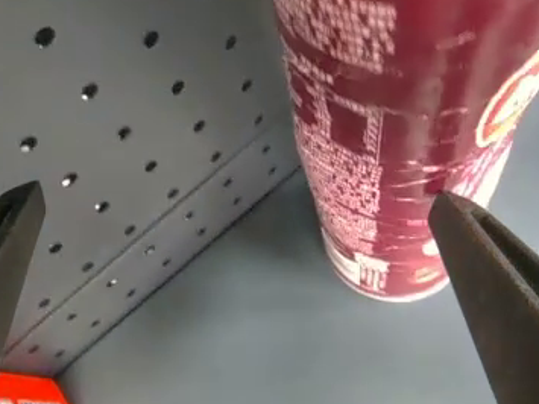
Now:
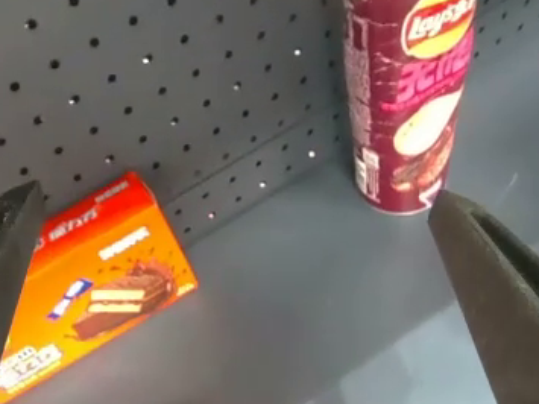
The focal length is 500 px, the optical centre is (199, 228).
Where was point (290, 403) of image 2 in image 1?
out of view
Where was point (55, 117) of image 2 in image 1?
out of view
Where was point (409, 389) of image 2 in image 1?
out of view
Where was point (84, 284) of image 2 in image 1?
out of view
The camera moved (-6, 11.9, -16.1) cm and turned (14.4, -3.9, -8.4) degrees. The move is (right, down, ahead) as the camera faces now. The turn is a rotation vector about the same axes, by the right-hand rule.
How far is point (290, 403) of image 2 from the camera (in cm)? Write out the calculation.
In image 1: out of view, so can't triangulate
Depth by eye ≈ 31.6 cm
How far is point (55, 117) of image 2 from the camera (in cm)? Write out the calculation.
In image 1: out of view, so can't triangulate
Depth by eye ≈ 29.3 cm
